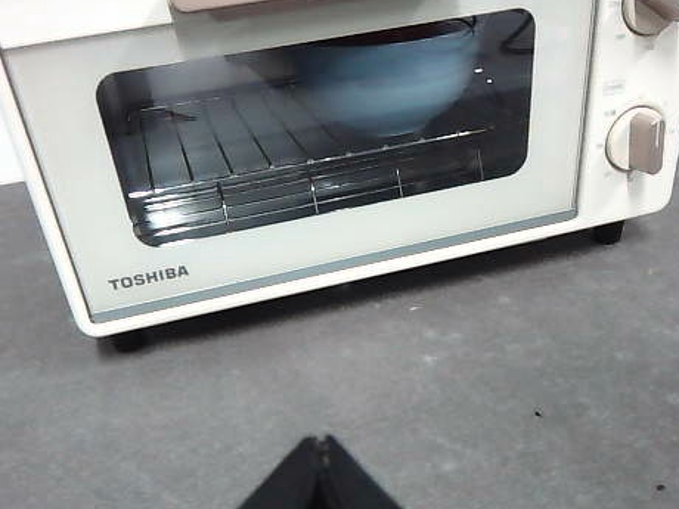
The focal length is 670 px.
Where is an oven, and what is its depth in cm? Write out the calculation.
Position in the image: (324, 129)
Opposite edges: (21, 160), (676, 160)
Apparent size = 676 - 21 = 655 px
Real size: about 36.9 cm
Distance = focal length * real size / apparent size = 670 * 36.9 / 655 = 37.7 cm
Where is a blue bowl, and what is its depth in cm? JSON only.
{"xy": [384, 80], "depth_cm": 34.4}
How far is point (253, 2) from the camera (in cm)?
29.8
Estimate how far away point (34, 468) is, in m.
0.323
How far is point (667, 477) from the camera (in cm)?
27.6
